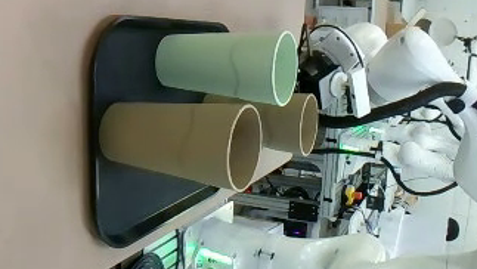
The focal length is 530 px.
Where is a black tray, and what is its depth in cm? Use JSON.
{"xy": [135, 200], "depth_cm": 64.1}
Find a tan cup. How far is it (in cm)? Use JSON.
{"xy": [203, 144], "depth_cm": 49.9}
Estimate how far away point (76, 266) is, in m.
0.55
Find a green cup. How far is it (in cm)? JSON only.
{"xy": [248, 67], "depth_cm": 58.4}
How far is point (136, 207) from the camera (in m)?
0.65
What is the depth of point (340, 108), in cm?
80.8
